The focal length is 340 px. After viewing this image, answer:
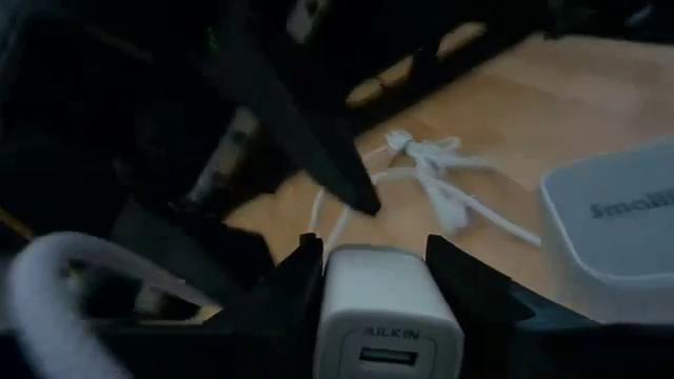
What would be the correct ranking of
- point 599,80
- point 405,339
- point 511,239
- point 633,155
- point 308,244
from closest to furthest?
1. point 405,339
2. point 308,244
3. point 633,155
4. point 511,239
5. point 599,80

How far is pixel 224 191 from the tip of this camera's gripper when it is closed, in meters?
0.075

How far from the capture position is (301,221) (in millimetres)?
453

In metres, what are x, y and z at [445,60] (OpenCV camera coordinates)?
(0.184, -0.229, 0.586)

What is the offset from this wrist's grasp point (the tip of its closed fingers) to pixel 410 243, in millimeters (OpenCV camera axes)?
(61, 32, 235)

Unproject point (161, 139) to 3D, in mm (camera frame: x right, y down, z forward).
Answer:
(-73, -22, 139)

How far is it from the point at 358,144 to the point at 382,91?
0.420ft

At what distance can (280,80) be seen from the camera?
110 mm

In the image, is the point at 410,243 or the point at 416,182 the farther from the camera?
the point at 416,182

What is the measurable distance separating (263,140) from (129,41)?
59 millimetres

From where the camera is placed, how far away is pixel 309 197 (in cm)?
49.0

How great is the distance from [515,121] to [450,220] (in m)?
0.188

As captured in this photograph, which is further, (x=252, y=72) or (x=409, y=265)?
(x=252, y=72)

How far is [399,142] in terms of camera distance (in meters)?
0.421

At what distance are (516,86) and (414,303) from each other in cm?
49.1

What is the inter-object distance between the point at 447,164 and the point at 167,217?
0.292m

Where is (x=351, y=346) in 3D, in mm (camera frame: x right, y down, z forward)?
(2, 31, 68)

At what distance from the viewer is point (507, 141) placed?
0.395 metres

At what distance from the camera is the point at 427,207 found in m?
0.370

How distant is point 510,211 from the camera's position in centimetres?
32.0

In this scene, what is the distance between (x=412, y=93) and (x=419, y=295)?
1.738 ft

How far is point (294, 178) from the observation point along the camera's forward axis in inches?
21.50

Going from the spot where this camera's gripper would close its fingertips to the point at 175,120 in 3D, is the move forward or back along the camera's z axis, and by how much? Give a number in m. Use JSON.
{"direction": "forward", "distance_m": 0.029}

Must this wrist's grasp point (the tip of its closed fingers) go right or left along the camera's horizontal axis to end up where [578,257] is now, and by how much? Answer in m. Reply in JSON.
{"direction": "right", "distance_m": 0.075}

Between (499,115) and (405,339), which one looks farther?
(499,115)

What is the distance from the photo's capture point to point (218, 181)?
0.149 m

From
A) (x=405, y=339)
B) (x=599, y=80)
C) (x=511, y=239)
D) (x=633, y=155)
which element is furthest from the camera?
(x=599, y=80)
